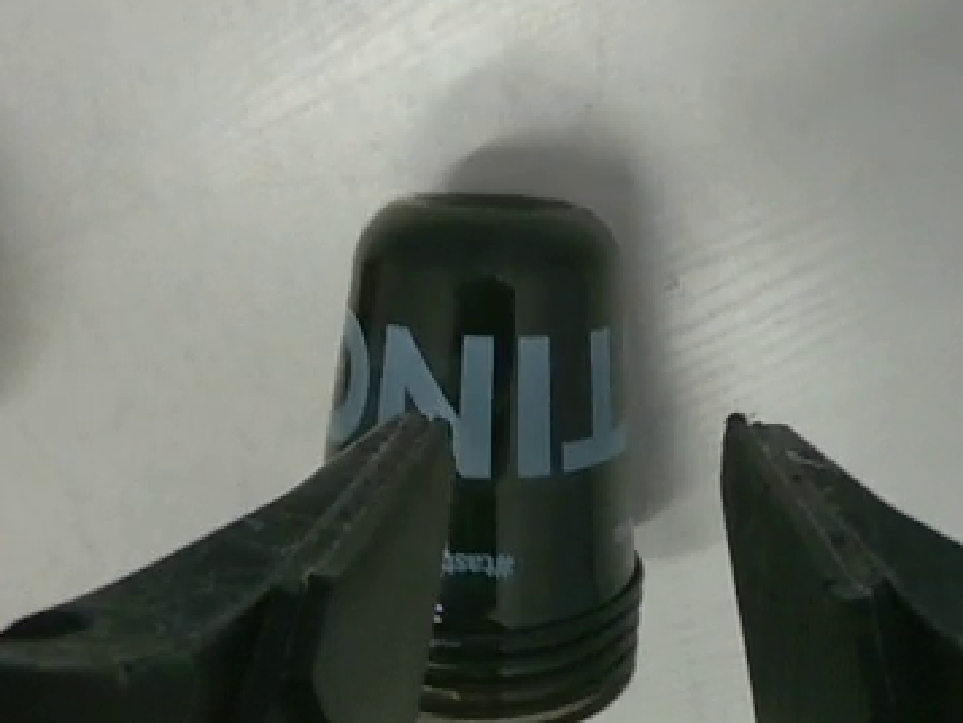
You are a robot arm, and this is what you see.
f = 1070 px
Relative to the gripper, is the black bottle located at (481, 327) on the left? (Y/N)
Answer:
Y
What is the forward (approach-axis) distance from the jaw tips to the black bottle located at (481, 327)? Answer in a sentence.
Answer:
Along where the gripper points, the separation between its tips and the black bottle located at (481, 327) is 0.055 metres.
